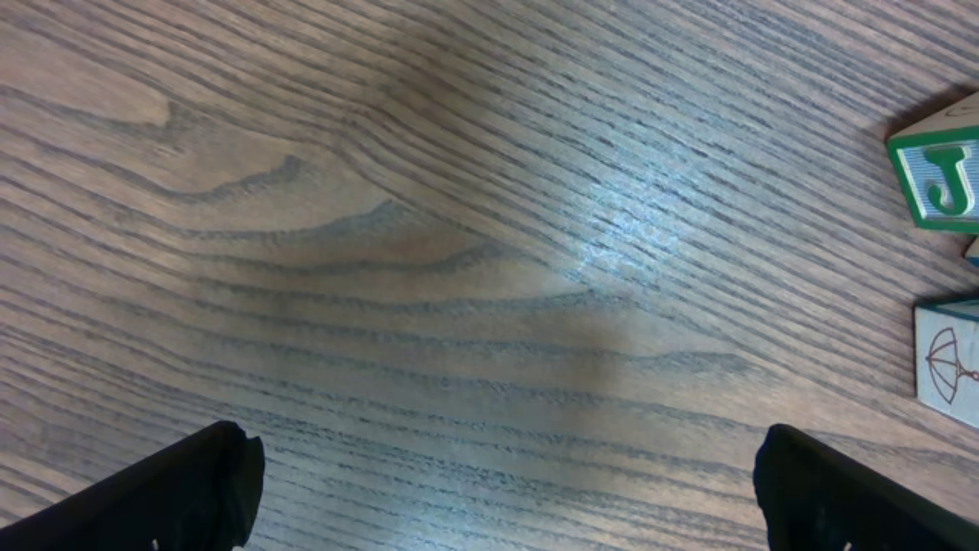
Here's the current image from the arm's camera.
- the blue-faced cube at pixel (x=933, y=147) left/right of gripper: right
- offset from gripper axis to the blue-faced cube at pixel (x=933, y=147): right by 11 centimetres, then up by 5 centimetres
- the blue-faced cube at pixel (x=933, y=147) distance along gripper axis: 6 centimetres
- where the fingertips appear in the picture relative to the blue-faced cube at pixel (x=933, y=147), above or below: below
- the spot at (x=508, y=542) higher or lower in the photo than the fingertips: lower
